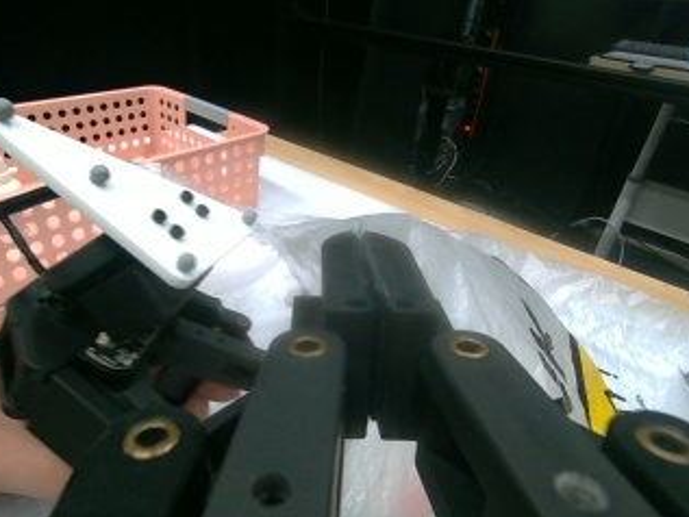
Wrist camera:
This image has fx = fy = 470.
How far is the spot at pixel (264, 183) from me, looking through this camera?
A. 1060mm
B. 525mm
B
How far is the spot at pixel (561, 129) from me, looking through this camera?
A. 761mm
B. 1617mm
B
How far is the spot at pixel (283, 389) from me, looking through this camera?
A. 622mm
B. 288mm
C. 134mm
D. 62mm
D
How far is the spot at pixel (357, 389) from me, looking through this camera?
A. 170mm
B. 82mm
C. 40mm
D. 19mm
B
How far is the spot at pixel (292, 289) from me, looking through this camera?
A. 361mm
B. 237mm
A
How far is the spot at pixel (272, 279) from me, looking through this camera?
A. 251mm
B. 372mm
B
